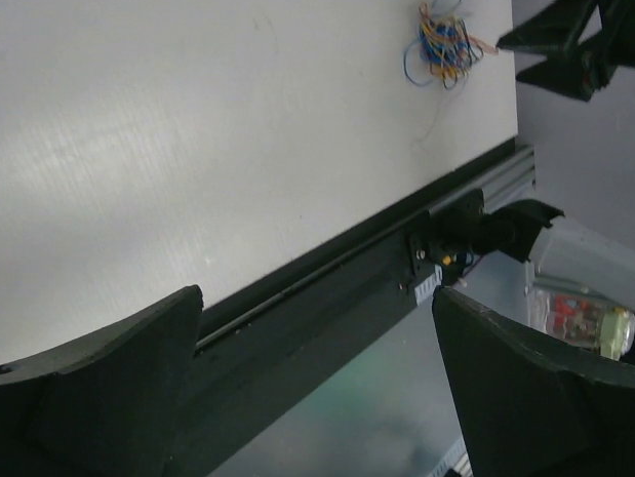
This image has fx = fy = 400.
The real-world distance between the spot at (228, 449) and the spot at (532, 37) is approximately 52.9 cm.
The spot at (293, 201) sits 43.2 cm from the camera.
Relative to the camera, the spot at (165, 284) sits at a depth of 35.6 cm.
